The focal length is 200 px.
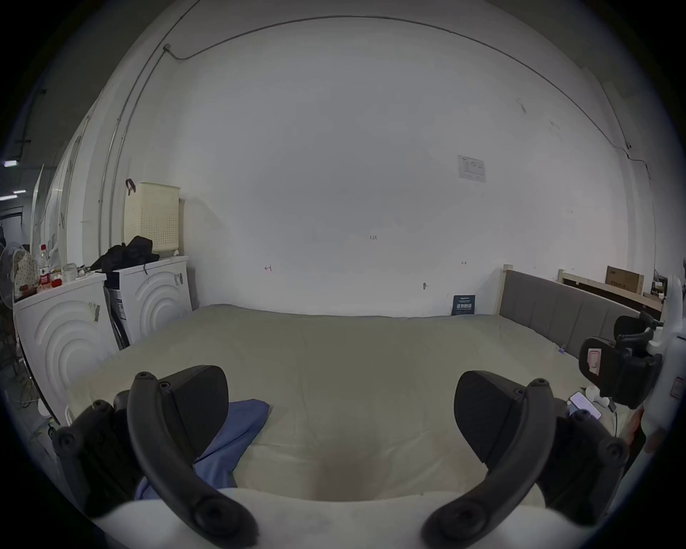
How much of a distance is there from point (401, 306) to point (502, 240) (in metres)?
0.872

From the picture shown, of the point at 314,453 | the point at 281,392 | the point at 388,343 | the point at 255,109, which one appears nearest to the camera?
the point at 314,453

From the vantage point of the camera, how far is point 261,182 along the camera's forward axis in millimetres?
1107

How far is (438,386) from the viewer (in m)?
0.532

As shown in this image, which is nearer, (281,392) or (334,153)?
(281,392)

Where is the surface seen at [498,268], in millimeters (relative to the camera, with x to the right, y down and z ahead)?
(1082, -45, 1144)

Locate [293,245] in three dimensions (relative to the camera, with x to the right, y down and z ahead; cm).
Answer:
(-29.3, -18.0, 117.0)

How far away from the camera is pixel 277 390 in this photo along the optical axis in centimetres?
51.5

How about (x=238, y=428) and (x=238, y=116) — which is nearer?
(x=238, y=428)

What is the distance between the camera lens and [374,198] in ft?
3.642

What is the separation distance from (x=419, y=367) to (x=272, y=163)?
4.336 ft

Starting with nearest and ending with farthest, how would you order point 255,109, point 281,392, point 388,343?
point 281,392, point 388,343, point 255,109

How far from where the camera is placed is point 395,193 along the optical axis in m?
1.100

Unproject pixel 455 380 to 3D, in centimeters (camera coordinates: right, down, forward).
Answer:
(37.0, 34.9, 55.0)

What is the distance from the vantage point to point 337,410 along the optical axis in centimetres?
45.8

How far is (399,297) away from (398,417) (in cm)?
83.2

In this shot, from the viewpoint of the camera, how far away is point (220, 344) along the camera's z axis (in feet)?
2.360

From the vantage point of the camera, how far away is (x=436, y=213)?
1.112 metres

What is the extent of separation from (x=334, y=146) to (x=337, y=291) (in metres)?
0.879

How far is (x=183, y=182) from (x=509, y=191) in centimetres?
240.1

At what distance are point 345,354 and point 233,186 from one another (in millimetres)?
1206

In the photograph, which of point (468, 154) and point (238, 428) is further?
point (468, 154)

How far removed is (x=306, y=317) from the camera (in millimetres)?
1102
